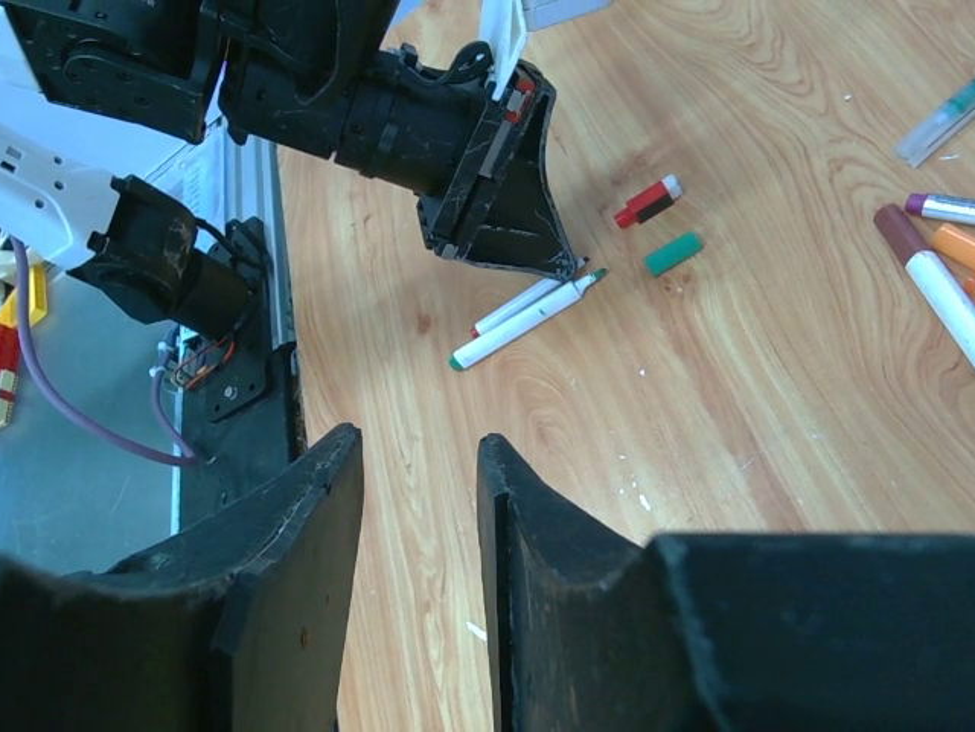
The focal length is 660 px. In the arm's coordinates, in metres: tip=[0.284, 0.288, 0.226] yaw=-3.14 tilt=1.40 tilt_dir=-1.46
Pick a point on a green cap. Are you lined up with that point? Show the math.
Green cap: pixel (686, 244)
Spot straight below the gripper: (660, 581)
Gap right in the picture ≈ 0.043 m
Gap up in the picture ≈ 0.172 m
Picture right, in the arm's axes = (cos(yaw), sin(yaw)) = (cos(-3.14), sin(-3.14)) = (-1.000, -0.002)
Picture up, in the arm's axes = (-sin(yaw), cos(yaw)) = (0.002, -1.000)
Move = gap right × picture right + gap up × picture up = 0.043 × (-1.000, -0.002) + 0.172 × (0.002, -1.000) = (-0.043, -0.172) m
Target = tip + move = (0.284, 0.288) + (-0.043, -0.172) = (0.241, 0.116) m
Distance to move = √((-0.043)² + (-0.172)²) = 0.177 m
Lined up (within 0.02 m)? 0.177 ≥ 0.02, so no
